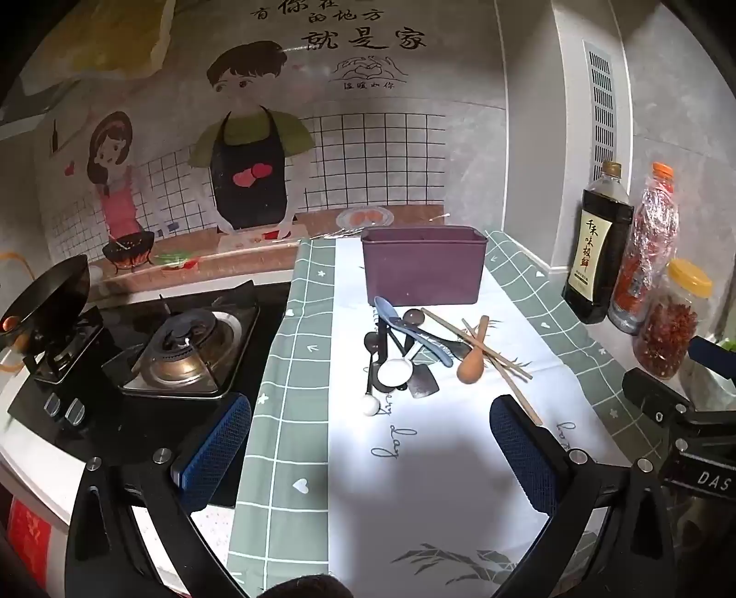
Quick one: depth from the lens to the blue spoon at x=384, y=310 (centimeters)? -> 41.3 centimeters.
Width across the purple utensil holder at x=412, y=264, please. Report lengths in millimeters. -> 181 millimeters.
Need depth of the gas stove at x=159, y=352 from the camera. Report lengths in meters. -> 0.310 meters.
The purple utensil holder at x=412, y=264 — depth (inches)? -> 15.9 inches.
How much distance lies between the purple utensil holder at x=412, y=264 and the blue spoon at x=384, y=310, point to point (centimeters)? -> 7.8 centimeters.
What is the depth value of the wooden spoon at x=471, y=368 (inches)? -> 12.0 inches.
